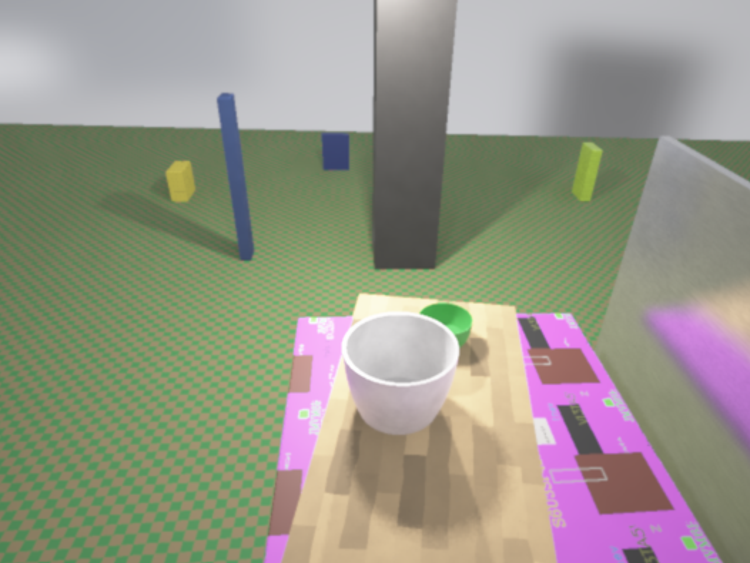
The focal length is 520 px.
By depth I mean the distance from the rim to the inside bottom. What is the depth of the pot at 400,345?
0.129 m.

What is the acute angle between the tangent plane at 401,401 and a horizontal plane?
85 degrees.

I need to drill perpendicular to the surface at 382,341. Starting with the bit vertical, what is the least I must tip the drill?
82 degrees.

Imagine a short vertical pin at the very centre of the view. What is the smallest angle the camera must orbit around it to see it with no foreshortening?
32 degrees.

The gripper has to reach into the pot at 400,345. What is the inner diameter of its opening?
0.181 m.

